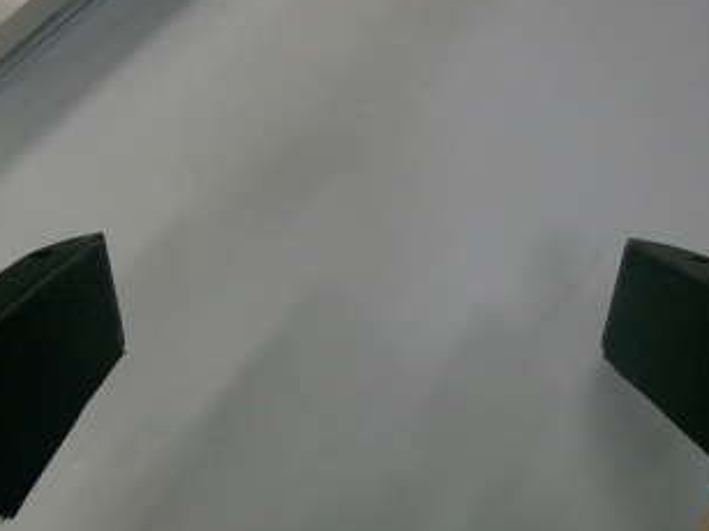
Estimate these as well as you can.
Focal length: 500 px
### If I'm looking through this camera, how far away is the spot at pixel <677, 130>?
13.5 centimetres.

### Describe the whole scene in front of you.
I see a mostly empty, pale grey surface with soft shadows falling across it. My two dark gripper fingers are apart at the left and right sides, and a bit of a light-coloured edge shows in the top left corner.

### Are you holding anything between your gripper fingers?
No, there is nothing between my fingers.

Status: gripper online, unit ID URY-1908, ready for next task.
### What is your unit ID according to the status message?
URY-1908

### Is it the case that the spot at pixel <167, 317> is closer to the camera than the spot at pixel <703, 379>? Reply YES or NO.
NO.

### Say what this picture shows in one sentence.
Two dark gripper fingers reach in from the left and right edges over a plain, pale grey surface with soft shadows on it.

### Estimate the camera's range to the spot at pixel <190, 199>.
14.7 centimetres.

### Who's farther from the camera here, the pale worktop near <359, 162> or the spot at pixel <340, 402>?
The pale worktop near <359, 162>.

